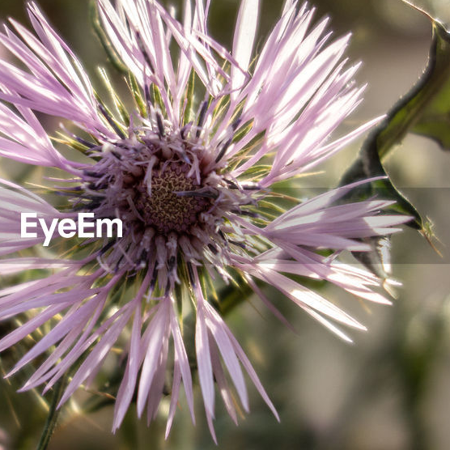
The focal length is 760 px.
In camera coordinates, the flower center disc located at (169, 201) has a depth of 81 mm.
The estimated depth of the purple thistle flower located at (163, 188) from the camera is 82 mm.
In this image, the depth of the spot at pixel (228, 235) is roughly 81 mm.
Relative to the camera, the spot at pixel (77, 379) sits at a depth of 68 mm.
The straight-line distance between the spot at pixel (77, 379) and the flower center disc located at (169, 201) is 23 mm.
